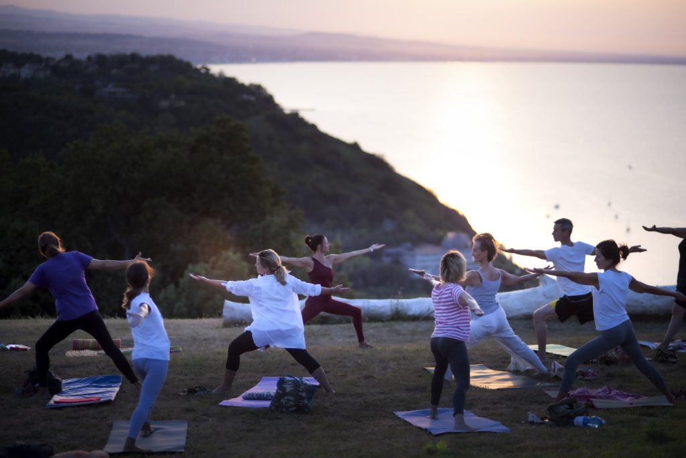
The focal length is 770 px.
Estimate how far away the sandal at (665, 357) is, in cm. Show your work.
Edges: (653, 356), (676, 357)
Actual size ≈ 36.3 cm
Apparent size = √((676 − 653)² + (357 − 356)²) = 23 px
Distance from the camera = focal length × actual size ÷ apparent size = 770 × 36.3 ÷ 23 = 1215.3 cm
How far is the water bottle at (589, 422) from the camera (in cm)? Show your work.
Edges: (573, 421), (605, 422)
Actual size ≈ 36.5 cm
Apparent size = √((605 − 573)² + (422 − 421)²) = 32 px
Distance from the camera = focal length × actual size ÷ apparent size = 770 × 36.5 ÷ 32 = 878.3 cm
